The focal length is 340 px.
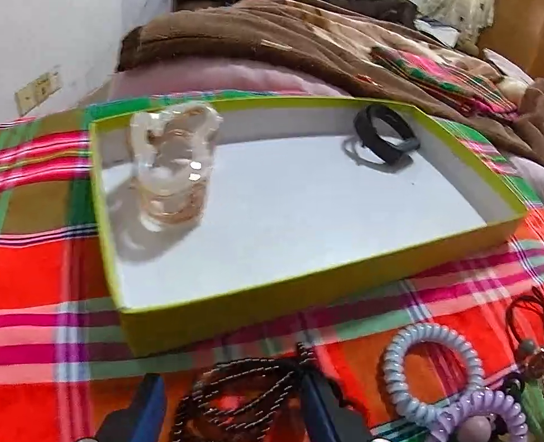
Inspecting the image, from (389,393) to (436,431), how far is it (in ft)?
0.089

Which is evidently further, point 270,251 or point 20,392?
point 270,251

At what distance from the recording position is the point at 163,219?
0.161 m

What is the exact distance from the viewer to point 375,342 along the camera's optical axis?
145 millimetres

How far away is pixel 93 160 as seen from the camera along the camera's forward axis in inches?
6.39

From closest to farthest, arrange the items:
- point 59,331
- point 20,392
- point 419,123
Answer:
point 20,392, point 59,331, point 419,123

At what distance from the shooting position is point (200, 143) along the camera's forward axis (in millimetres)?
176

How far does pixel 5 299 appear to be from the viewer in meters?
0.123

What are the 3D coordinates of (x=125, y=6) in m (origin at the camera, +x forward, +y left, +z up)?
(1.356, 0.657, 1.115)

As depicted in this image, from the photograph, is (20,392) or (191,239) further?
(191,239)

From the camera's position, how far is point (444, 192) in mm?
254

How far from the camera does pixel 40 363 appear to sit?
0.348ft

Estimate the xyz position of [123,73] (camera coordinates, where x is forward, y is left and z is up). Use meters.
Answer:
(0.428, 0.201, 0.222)

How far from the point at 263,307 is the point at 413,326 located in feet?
0.247

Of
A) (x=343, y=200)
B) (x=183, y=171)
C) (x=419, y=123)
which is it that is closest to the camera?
(x=183, y=171)

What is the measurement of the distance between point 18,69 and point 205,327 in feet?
3.716

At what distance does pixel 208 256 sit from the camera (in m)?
0.164

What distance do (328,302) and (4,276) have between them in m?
0.161

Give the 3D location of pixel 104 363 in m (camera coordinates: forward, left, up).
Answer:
(0.115, 0.066, -0.054)

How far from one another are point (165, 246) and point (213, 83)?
1.071 feet

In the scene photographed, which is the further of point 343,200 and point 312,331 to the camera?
point 343,200

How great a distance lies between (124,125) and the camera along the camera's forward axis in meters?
0.204

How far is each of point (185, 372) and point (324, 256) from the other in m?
0.091
